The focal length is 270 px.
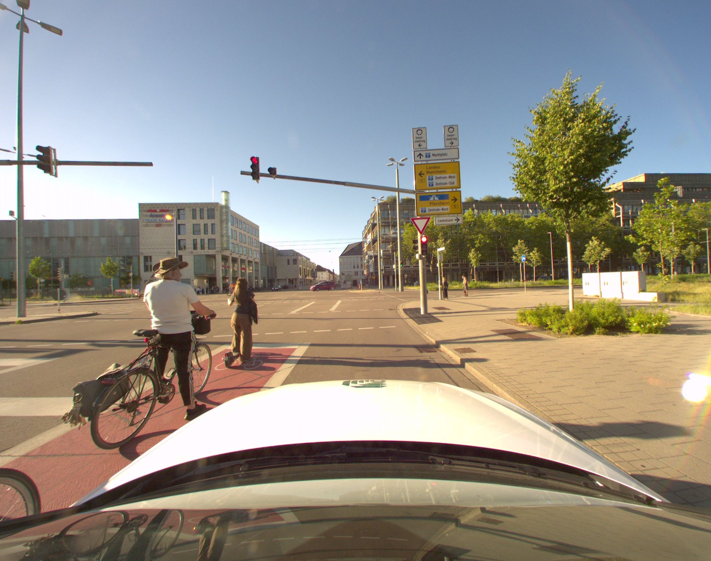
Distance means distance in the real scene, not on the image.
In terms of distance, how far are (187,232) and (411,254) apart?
169ft

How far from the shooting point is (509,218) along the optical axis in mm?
56913

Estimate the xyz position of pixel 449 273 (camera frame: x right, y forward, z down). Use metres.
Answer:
(22.92, 68.50, -1.34)

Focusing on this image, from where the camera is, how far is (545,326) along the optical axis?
689 centimetres

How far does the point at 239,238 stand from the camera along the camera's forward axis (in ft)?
239

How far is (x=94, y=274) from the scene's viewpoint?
59.5m

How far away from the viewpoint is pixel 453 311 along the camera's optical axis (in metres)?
11.8

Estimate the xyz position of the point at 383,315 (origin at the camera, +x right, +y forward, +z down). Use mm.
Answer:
(988, 11392, 1539)

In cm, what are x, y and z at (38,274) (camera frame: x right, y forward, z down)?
(-4770, 3938, -58)

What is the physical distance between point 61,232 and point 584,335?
89637mm

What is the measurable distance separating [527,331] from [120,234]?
80.0m

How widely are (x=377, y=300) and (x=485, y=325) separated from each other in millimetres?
11765

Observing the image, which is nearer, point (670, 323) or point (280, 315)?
point (670, 323)

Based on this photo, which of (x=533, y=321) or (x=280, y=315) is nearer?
(x=533, y=321)

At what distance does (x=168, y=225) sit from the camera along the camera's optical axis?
60.8 m

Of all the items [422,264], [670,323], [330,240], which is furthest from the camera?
[422,264]

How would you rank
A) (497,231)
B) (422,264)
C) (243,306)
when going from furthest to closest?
(422,264) > (497,231) > (243,306)

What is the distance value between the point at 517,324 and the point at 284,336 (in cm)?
672

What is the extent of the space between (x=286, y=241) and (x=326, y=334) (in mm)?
28098

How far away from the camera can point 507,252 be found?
224 ft

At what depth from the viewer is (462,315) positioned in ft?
33.4

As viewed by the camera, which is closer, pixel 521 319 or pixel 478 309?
pixel 521 319

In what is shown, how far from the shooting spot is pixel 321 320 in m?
10.1
